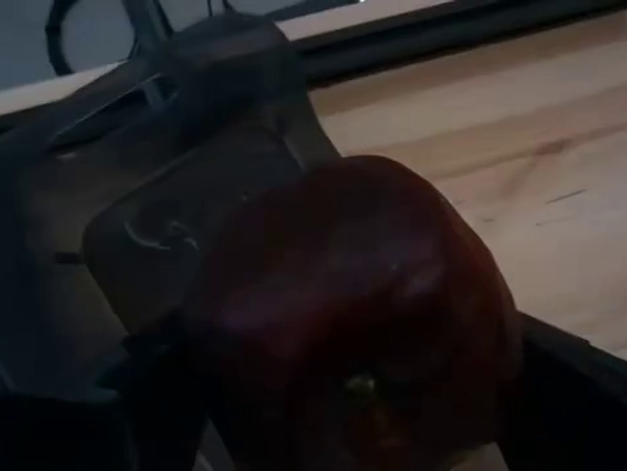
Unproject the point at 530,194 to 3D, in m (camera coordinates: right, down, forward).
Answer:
(0.118, -0.022, 0.229)

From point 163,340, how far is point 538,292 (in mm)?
210

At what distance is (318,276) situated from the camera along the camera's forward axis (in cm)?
7.0

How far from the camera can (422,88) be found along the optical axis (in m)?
0.23

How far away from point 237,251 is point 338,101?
0.17m

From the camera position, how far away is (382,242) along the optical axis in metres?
0.07

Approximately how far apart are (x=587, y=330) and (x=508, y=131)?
11.4cm

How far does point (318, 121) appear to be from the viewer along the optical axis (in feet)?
0.73

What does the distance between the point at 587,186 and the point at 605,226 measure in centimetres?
2.4

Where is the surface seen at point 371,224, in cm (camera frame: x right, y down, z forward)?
(1.0, -0.2, 7.4)

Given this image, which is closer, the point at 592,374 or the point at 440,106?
the point at 592,374

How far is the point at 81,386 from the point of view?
0.06m

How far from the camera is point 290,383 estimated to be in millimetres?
69

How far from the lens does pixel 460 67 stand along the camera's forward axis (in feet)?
0.77

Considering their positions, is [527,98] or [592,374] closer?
[592,374]

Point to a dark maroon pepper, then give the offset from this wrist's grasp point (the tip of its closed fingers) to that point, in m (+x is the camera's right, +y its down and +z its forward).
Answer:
(358,308), offset (-0.002, -0.009, -0.042)

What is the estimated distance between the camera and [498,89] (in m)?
0.23

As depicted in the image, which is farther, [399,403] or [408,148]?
[408,148]
